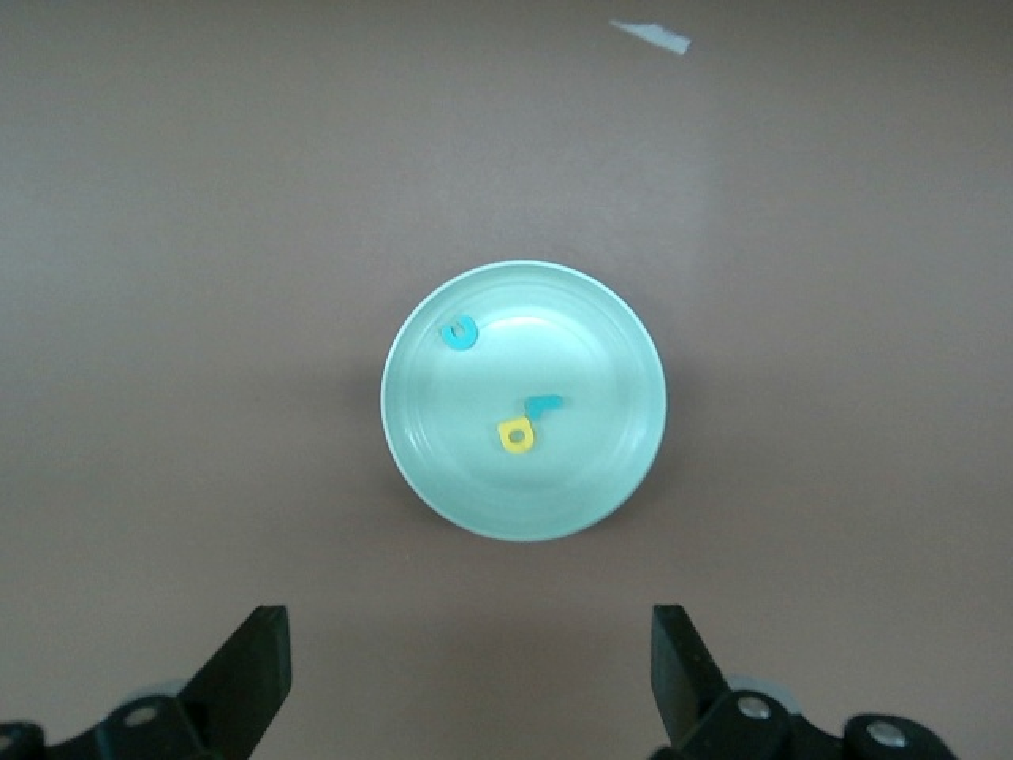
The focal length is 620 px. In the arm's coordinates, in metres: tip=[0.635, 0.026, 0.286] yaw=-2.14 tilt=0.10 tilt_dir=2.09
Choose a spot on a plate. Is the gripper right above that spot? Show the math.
Plate: pixel (523, 395)
Spot straight below the gripper: (516, 401)
Offset right in the image ~ 0.005 m
Offset up in the image ~ 0.004 m
Image right, in the arm's axes = (cos(yaw), sin(yaw)) = (cos(-2.14), sin(-2.14)) = (-0.539, -0.842)
Image up, in the arm's axes = (-sin(yaw), cos(yaw)) = (0.842, -0.539)
Move = offset right * image right + offset up * image up = 0.005 * (-0.539, -0.842) + 0.004 * (0.842, -0.539) = (0.001, -0.006) m
Target = tip + move = (0.635, 0.026) + (0.001, -0.006) = (0.636, 0.020) m
Distance to move = sqrt(0.001**2 + (-0.006)**2) = 0.006 m
Lined up (within 0.02 m)? 0.006 < 0.02, so yes
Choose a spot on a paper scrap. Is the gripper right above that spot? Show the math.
Paper scrap: pixel (652, 32)
Spot straight below the gripper: (516, 401)
Offset right in the image ~ 0.095 m
Offset up in the image ~ 0.250 m
Image right, in the arm's axes = (cos(yaw), sin(yaw)) = (cos(-2.14), sin(-2.14)) = (-0.539, -0.842)
Image up, in the arm's axes = (-sin(yaw), cos(yaw)) = (0.842, -0.539)
Move = offset right * image right + offset up * image up = 0.095 * (-0.539, -0.842) + 0.250 * (0.842, -0.539) = (0.159, -0.215) m
Target = tip + move = (0.635, 0.026) + (0.159, -0.215) = (0.794, -0.189) m
Distance to move = sqrt(0.159**2 + (-0.215)**2) = 0.267 m
Lined up (within 0.02 m)? 0.267 >= 0.02, so no
